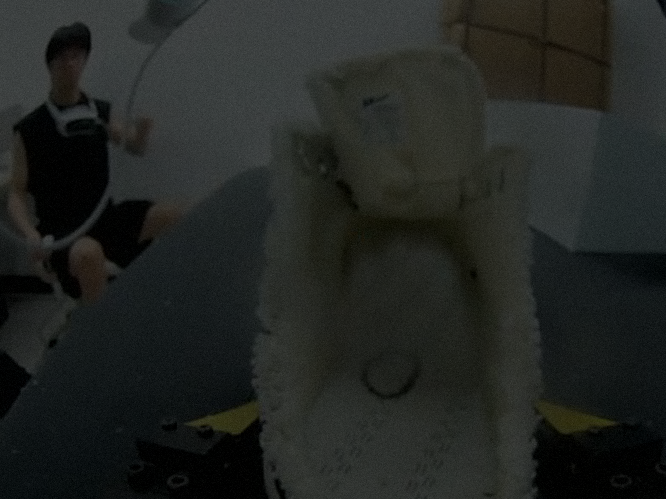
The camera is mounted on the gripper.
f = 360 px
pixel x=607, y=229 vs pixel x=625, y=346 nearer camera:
pixel x=625, y=346
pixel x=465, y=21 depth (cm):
114.4
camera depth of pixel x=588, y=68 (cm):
115.5
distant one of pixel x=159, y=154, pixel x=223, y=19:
pixel x=159, y=154
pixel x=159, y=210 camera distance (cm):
125.3
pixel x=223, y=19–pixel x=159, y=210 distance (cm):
83.7
